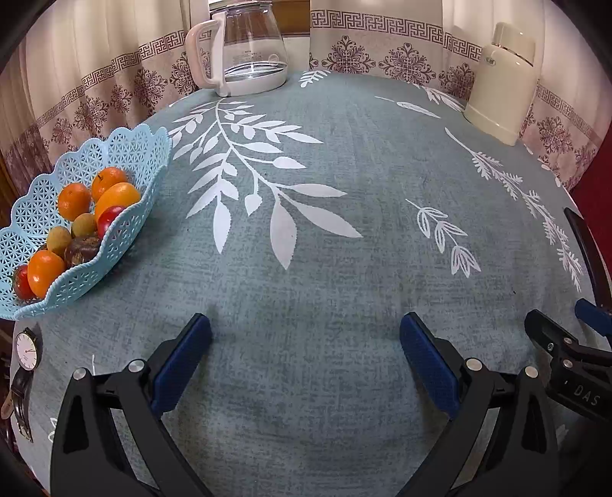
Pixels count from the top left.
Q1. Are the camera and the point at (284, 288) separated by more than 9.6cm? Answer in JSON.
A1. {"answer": true}

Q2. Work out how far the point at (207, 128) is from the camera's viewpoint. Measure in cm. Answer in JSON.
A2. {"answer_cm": 24.9}

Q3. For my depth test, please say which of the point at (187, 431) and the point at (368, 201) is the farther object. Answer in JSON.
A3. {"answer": "point at (368, 201)"}

